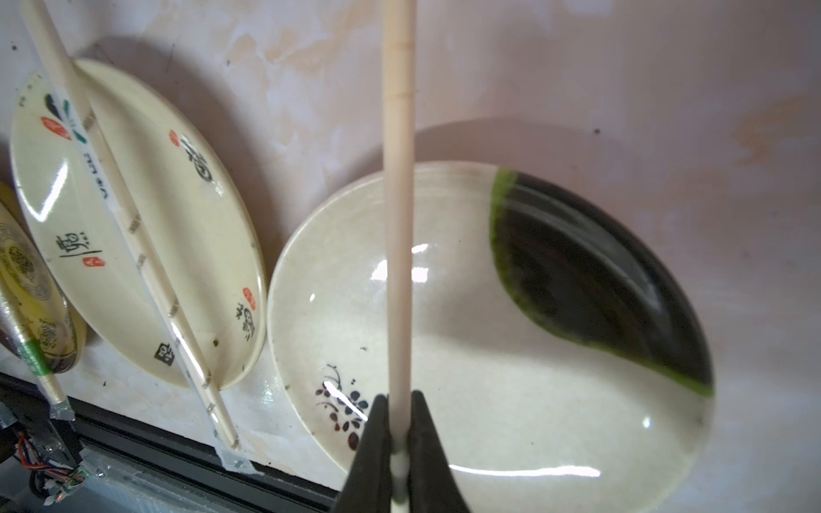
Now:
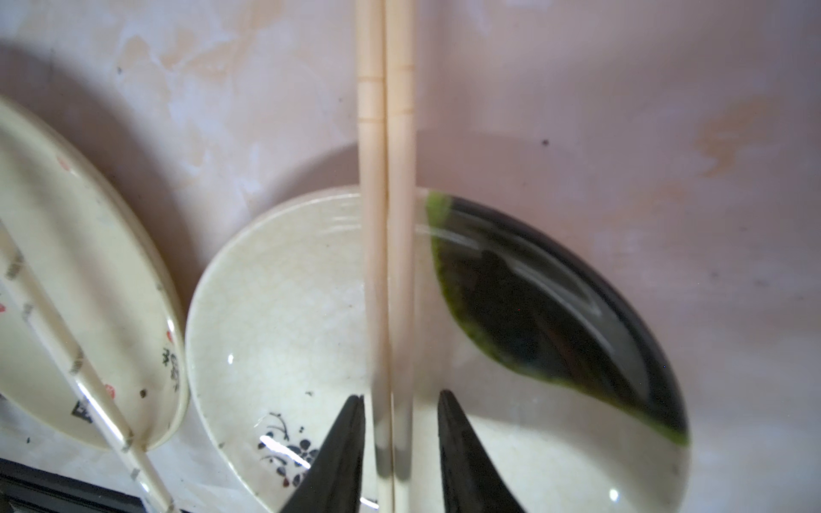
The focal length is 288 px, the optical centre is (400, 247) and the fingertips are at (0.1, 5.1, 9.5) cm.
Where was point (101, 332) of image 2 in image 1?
[188, 287]
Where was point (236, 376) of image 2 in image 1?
[304, 328]
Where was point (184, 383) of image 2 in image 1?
[262, 329]
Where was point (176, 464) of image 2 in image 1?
[233, 411]
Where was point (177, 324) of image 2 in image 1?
[263, 277]
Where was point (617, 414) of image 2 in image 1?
[648, 373]
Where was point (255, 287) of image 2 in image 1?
[330, 250]
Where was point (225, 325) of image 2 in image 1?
[301, 282]
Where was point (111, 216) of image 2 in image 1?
[215, 183]
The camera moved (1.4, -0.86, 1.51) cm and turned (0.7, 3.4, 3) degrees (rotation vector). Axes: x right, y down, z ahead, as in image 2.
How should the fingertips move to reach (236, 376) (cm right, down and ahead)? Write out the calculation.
Same point in image 1: (304, 328)
Lens distortion: small
With the camera's turn undone = (304, 328) rotated by (-0.7, -3.4, -3) degrees = (289, 339)
Shift in x = 289 − 236 = 53 px
Pixels from centre = 289 − 400 = -111 px
Depth = (focal length × move right − pixels from centre × move ahead) / shift = (288 × 1.4 − (-111) × 1.51) / 53 = (403.2 − (-167.61)) / 53 = 570.81 / 53 = 10.8 cm
Right of the camera ≈ -6.1 cm
Down from the camera ≈ 4.6 cm
Offset = (right, down, depth) − fingertips = (-6.1, 4.6, 10.8) − (0.1, 5.1, 9.5) = (-6.2, -0.5, 1.3) cm
Between the fingers? no
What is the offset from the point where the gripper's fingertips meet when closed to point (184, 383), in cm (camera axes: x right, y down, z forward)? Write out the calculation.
Same point in image 1: (262, 329)
Lens distortion: small
With the camera's turn undone = (262, 329) rotated by (-0.7, -3.4, -3) degrees = (245, 343)
Shift in x = 245 − 184 = 61 px
Pixels from centre = 245 − 400 = -155 px
Depth = (focal length × move right − pixels from centre × move ahead) / shift = (288 × 1.4 − (-155) × 1.51) / 61 = (403.2 − (-234.05)) / 61 = 637.25 / 61 = 10.4 cm
Right of the camera ≈ -7.8 cm
Down from the camera ≈ 4.6 cm
Offset = (right, down, depth) − fingertips = (-7.8, 4.6, 10.4) − (0.1, 5.1, 9.5) = (-7.9, -0.5, 0.9) cm
Between the fingers? no
